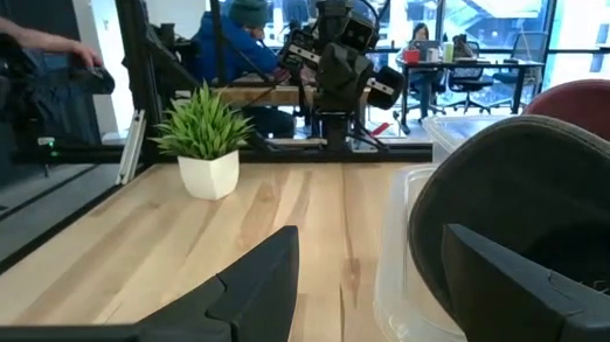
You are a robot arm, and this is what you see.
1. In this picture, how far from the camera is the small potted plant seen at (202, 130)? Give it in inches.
~21.9 in
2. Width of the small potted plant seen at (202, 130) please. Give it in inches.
~4.6 in
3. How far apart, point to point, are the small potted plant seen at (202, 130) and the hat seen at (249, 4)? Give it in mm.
~1895 mm
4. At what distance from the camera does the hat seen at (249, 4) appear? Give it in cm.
~216.5 cm
